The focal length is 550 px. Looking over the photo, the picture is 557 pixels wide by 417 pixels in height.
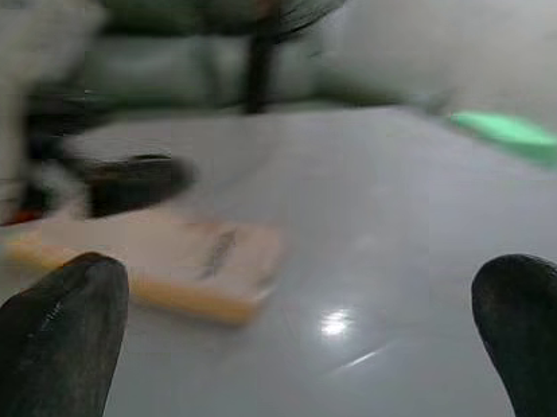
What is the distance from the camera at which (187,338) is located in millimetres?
290

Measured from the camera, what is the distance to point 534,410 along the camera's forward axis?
0.084 metres

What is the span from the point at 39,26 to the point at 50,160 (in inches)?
2.62

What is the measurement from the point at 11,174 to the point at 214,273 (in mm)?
147

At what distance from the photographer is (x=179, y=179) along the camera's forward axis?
30.3 cm

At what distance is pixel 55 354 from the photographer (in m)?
0.067

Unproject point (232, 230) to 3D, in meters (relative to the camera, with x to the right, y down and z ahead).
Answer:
(-0.035, 0.017, 0.406)

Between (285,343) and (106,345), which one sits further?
(285,343)

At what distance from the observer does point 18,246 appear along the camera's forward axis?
316 millimetres

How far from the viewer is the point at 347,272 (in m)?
0.390

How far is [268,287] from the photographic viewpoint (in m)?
0.342

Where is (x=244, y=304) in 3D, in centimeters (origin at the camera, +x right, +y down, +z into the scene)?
(-2.0, 5.5, 30.7)

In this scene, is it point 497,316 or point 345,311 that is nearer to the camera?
point 497,316

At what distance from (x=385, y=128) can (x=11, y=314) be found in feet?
2.594

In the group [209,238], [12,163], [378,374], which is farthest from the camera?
[209,238]

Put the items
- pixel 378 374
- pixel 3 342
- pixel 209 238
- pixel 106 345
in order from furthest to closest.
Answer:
1. pixel 209 238
2. pixel 378 374
3. pixel 106 345
4. pixel 3 342

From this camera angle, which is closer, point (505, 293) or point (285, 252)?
point (505, 293)

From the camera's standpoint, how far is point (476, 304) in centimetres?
10.3

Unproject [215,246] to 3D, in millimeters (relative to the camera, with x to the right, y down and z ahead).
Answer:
(-44, 27, 376)

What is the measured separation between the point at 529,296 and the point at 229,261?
287 millimetres

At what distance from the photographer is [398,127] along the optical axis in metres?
0.836

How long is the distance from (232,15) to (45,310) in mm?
906

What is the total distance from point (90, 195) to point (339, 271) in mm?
194
